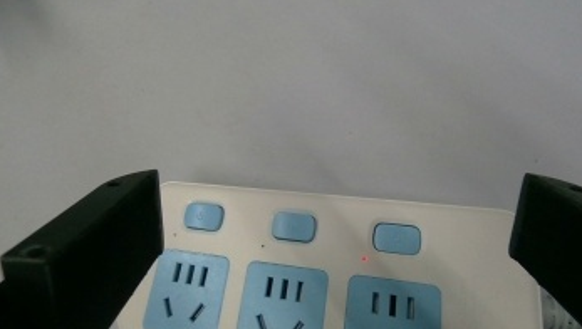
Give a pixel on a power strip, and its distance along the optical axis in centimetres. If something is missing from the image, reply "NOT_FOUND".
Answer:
x=312, y=276, 14 cm
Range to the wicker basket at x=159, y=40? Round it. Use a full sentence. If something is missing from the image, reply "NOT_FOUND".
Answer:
NOT_FOUND
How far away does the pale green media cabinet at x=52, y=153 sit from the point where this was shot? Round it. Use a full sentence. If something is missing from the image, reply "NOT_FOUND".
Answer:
NOT_FOUND
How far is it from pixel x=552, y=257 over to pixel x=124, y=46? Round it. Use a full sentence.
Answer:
Taking depth into account, pixel x=552, y=257 and pixel x=124, y=46 are 27 cm apart.
